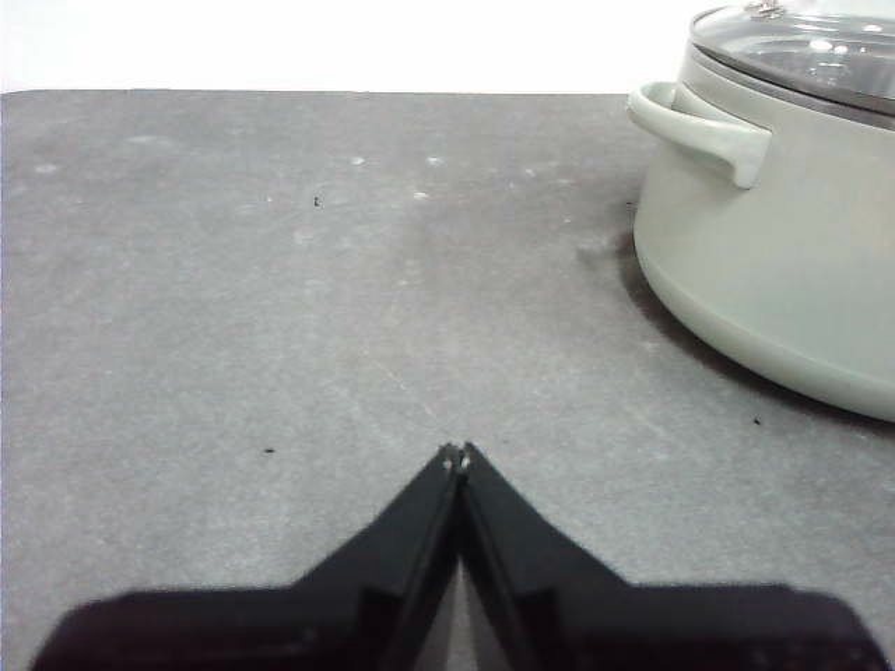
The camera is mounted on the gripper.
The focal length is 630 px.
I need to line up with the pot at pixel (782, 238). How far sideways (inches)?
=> It comes to 5in to the right.
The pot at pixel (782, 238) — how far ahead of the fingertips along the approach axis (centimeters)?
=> 14cm along the approach axis.
